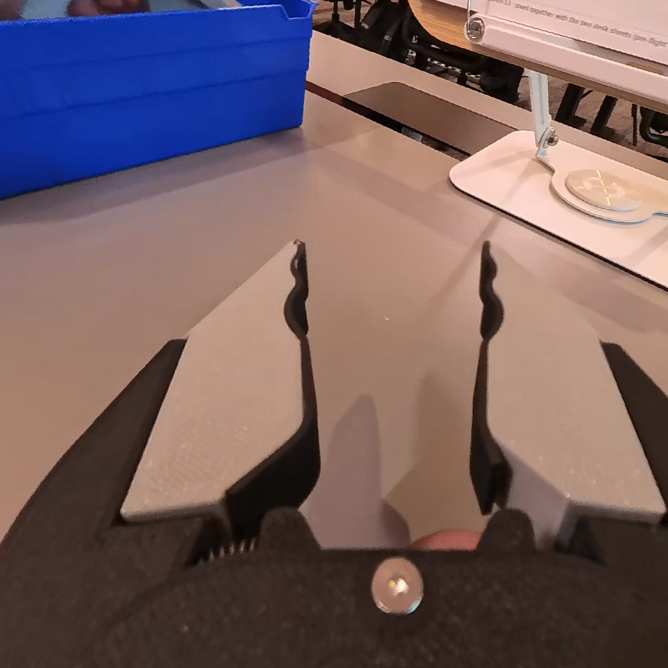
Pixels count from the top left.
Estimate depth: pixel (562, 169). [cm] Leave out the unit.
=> 35.0
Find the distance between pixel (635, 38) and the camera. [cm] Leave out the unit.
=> 18.8
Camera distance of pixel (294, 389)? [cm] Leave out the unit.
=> 8.3
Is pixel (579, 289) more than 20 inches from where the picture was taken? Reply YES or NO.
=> NO
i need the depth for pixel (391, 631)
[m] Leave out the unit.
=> 0.050
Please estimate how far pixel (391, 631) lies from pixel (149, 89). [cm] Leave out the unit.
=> 34.8
